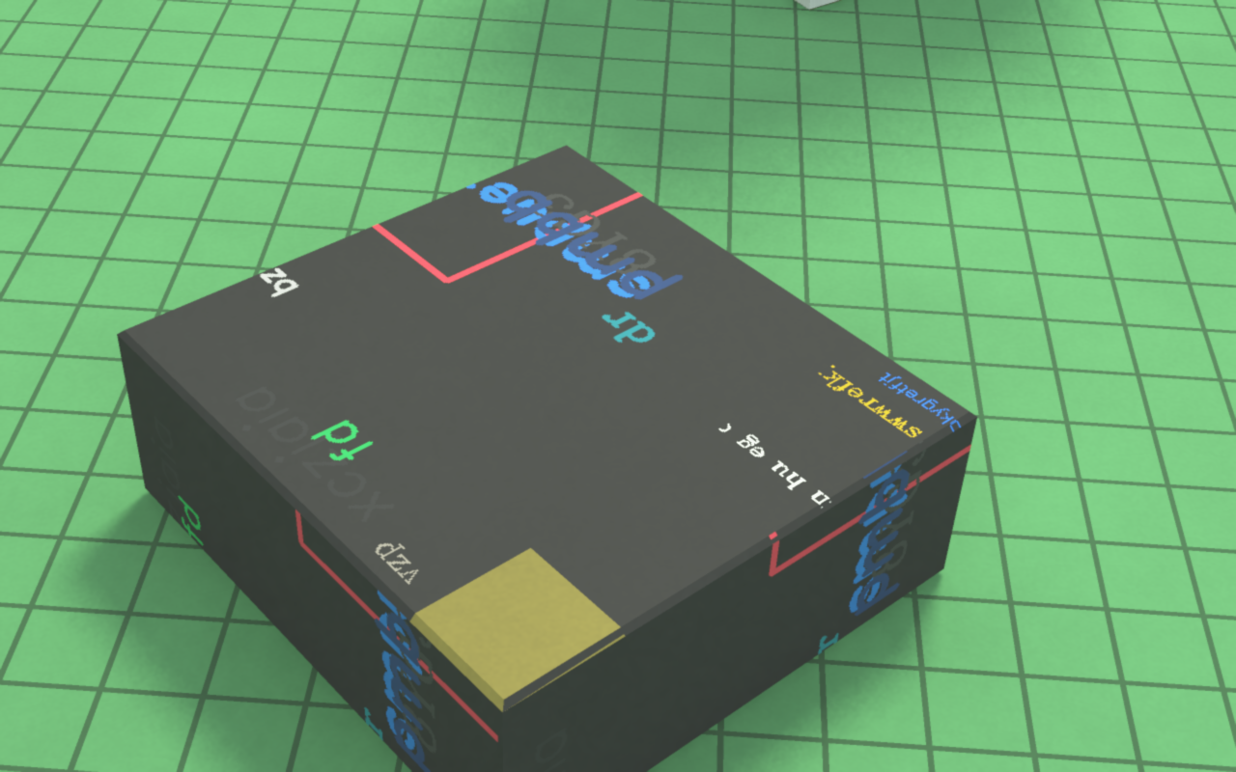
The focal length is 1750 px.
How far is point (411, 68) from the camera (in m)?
0.352
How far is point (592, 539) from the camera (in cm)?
20.7
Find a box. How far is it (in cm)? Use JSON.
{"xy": [543, 471], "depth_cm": 21.6}
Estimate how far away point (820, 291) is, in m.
0.298
